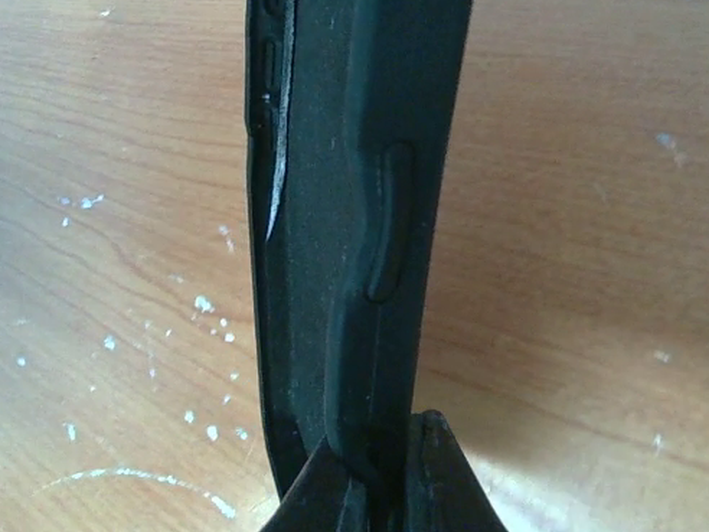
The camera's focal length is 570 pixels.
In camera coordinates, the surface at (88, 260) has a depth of 0.238 m.
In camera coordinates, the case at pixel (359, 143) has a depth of 0.055 m.
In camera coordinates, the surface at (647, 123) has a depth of 0.122 m.
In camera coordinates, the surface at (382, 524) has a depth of 0.073 m.
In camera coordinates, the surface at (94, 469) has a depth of 0.234 m.
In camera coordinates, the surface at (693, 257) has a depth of 0.117 m.
